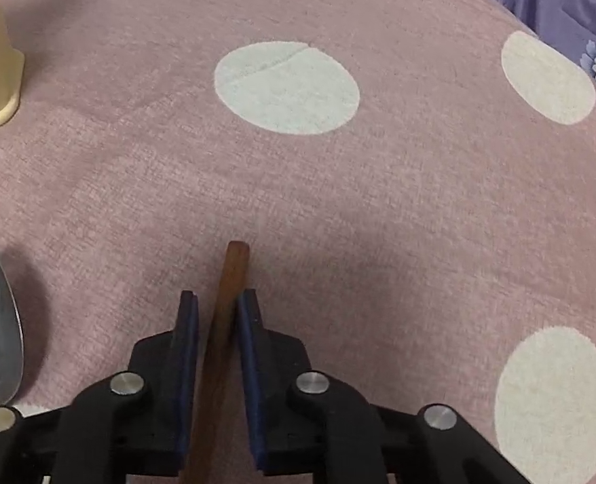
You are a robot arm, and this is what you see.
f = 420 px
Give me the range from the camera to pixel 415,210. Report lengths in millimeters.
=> 160 mm.
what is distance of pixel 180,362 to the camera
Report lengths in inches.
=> 3.2 in.
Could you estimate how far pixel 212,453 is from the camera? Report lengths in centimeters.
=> 10.8 cm.
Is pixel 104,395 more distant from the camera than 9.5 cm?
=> No.
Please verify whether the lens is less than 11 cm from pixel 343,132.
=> No.
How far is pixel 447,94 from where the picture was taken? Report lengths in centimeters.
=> 20.0 cm.
